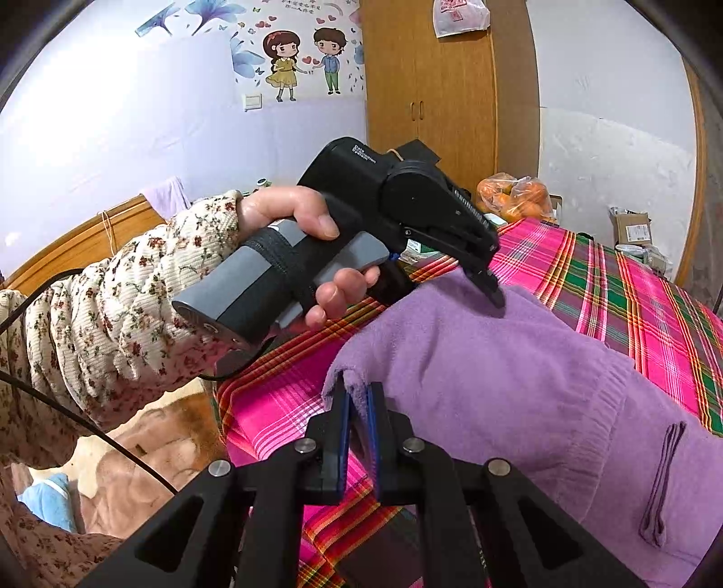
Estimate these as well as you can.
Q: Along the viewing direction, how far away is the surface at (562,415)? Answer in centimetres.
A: 13.4 cm
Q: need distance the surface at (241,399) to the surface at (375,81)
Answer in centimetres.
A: 165.1 cm
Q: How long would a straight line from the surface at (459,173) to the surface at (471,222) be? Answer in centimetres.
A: 111.5 cm
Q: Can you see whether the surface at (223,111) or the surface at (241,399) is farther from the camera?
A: the surface at (223,111)
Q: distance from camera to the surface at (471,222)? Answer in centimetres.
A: 16.1 cm
